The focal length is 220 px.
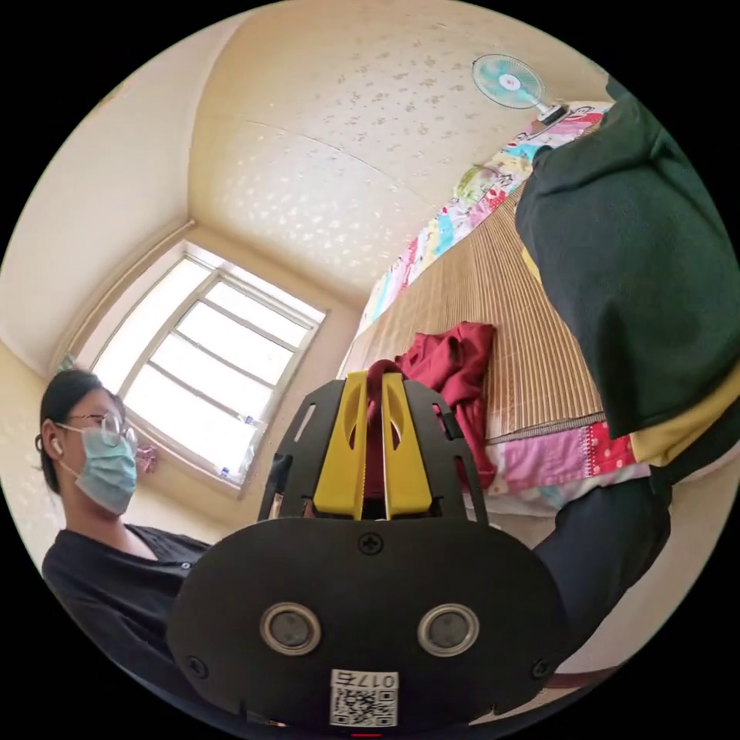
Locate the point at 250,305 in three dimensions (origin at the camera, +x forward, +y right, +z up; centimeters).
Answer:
(245.9, -156.7, 93.2)

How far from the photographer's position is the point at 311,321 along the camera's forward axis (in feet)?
8.669

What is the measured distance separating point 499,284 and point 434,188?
1.510 metres

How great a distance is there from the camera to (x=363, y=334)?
1.708m

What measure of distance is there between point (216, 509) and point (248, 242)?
313.7 cm

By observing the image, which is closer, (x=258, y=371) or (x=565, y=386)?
(x=565, y=386)

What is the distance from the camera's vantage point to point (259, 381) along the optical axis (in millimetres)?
2161

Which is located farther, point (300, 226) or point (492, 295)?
point (300, 226)

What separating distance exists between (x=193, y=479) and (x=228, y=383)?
3.449 ft

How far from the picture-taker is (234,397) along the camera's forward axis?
2022 mm

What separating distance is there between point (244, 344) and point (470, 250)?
2396mm

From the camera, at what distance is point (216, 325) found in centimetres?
216.9

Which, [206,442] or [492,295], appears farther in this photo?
[206,442]

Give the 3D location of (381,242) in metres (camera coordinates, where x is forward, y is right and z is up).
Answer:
(1.925, 0.104, 1.353)

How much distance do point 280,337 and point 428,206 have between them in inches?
82.94

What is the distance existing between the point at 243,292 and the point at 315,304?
103.3cm

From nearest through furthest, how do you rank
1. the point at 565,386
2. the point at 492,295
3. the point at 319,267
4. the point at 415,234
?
the point at 565,386 < the point at 492,295 < the point at 415,234 < the point at 319,267

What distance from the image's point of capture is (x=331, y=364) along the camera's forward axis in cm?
235.9

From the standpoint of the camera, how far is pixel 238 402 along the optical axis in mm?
2019

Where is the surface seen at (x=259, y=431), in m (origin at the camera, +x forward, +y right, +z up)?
(1.939, -1.107, -0.525)

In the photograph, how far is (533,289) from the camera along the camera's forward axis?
397 mm

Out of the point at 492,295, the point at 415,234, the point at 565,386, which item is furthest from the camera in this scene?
the point at 415,234

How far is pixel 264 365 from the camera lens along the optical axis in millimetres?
2261
